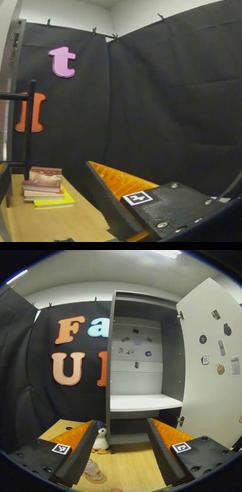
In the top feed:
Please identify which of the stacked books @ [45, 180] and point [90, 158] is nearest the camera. The stacked books @ [45, 180] is nearer.
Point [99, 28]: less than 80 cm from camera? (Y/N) N
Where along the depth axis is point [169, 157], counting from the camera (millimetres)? About 871 mm from the camera.
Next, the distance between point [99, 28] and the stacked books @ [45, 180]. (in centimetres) 210.7 cm
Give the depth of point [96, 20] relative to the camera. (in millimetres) 1892 mm from the camera.
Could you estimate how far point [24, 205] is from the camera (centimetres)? Maybe 52.3 cm.
